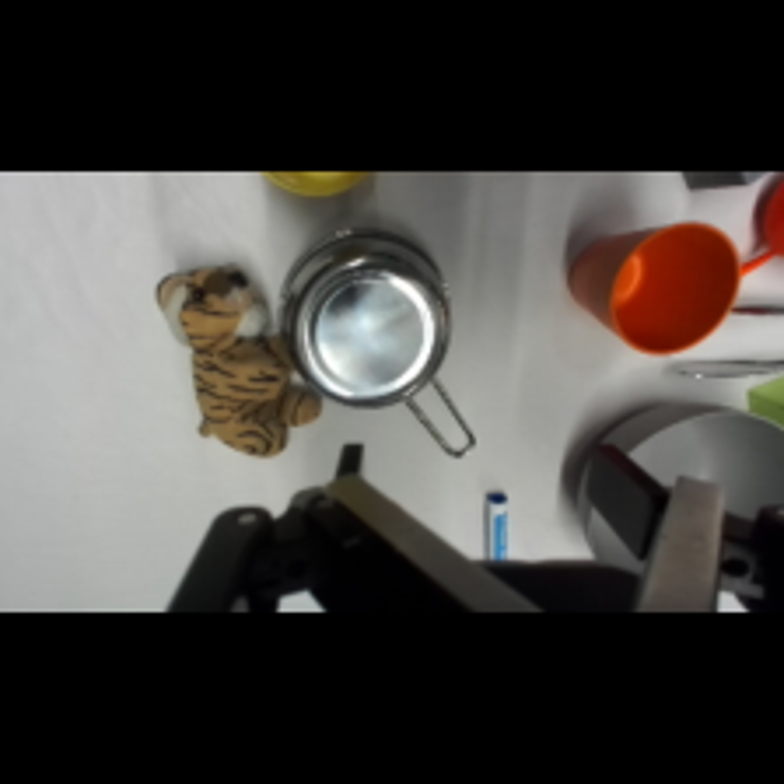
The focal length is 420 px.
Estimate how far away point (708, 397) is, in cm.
37.5
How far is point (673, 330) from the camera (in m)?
0.302
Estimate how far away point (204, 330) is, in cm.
28.2
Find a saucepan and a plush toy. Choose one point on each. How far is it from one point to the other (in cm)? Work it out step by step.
Saucepan: pixel (365, 313), depth ≈ 27.9 cm
Plush toy: pixel (246, 397), depth ≈ 28.1 cm
Offset across the image ≈ 9.7 cm
Depth offset = 28.1 − 27.9 = 0.2 cm
Straight-line distance = √(offset across the image² + depth offset²) = √(9.7² + 0.2²) = 9.7 cm
